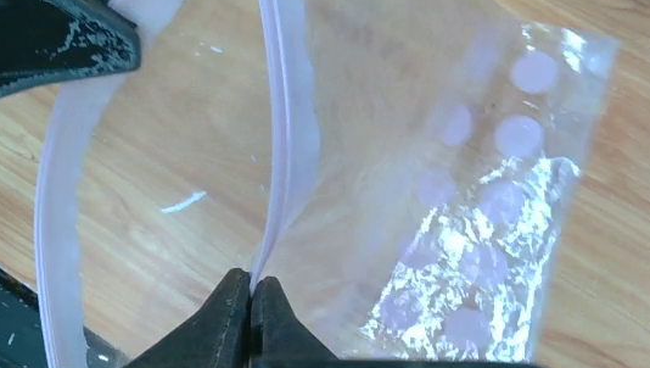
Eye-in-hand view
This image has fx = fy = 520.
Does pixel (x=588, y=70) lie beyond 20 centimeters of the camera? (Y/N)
Y
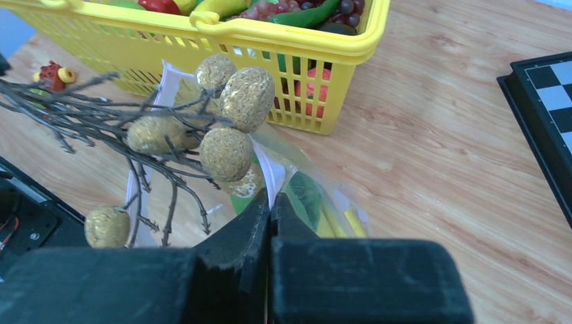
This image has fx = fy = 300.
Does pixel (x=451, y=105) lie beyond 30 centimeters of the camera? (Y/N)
Y
